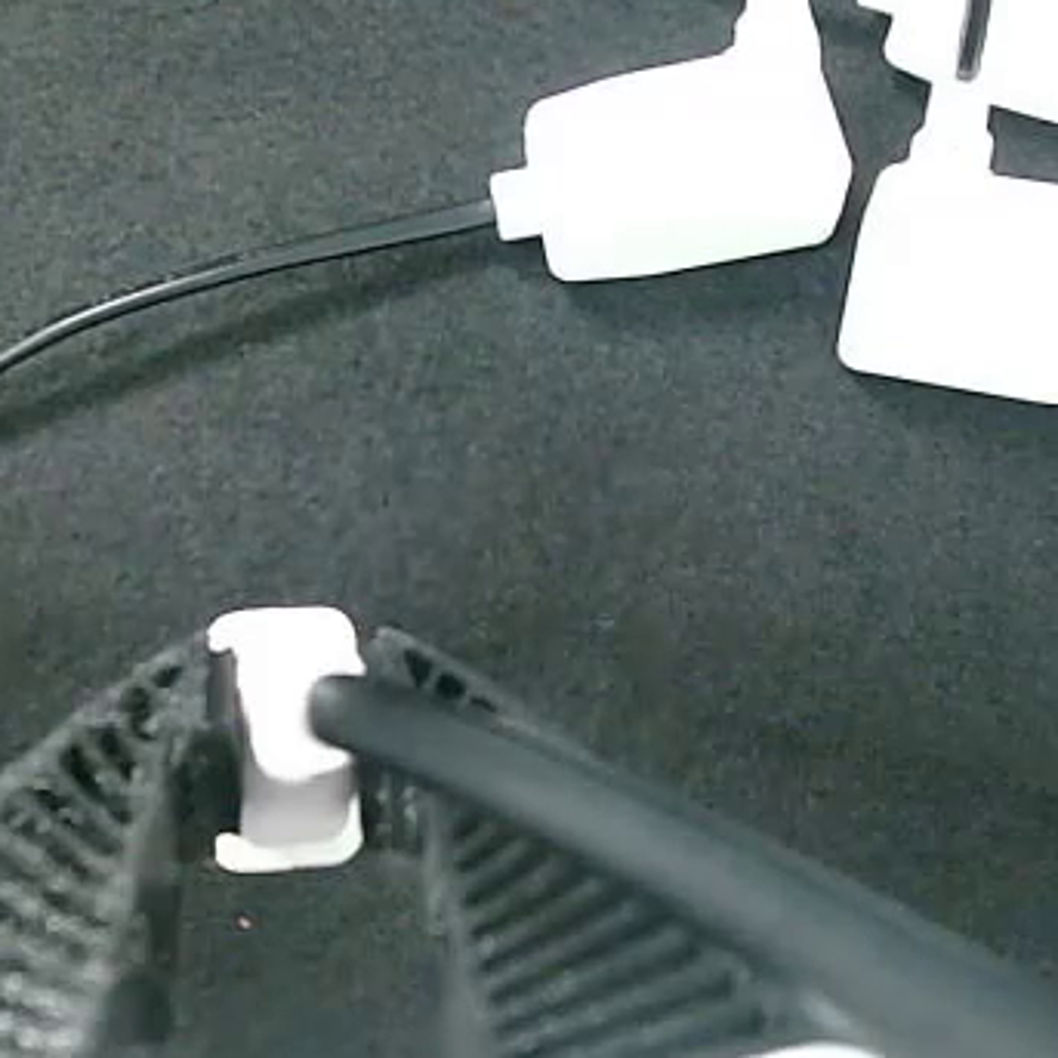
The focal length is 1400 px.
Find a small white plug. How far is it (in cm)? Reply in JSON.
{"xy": [279, 775], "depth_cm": 12.4}
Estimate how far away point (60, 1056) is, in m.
0.083
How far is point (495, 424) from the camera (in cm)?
22.7
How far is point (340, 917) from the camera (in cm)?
20.0
